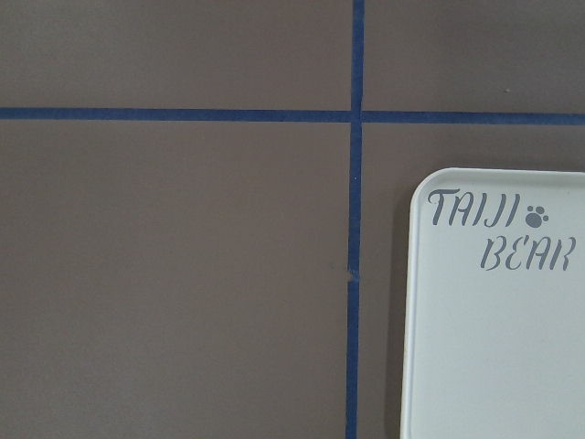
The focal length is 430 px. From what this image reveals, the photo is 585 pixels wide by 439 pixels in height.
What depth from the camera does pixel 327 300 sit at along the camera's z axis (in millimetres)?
371

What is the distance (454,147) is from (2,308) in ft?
1.372

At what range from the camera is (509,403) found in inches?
14.65

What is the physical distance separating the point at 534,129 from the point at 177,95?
30.6 cm

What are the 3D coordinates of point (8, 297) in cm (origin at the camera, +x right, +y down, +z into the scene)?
(-25.0, 6.7, 37.2)

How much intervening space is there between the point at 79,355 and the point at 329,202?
0.844 ft

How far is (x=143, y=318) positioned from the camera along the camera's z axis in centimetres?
37.2

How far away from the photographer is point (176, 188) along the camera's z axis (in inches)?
14.42

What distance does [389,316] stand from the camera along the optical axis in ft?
1.217

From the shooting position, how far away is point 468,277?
367 mm

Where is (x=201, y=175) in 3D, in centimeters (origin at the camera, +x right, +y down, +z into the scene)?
(-7.9, -4.0, 36.6)

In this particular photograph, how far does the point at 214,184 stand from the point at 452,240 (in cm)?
21.0

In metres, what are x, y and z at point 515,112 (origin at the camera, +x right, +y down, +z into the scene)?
(0.189, -0.093, 0.362)

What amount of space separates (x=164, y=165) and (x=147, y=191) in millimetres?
27

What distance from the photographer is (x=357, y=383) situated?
0.374 m

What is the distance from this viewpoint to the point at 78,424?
1.238 ft

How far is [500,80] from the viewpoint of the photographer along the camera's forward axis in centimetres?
36.0

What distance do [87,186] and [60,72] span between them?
9.9 centimetres
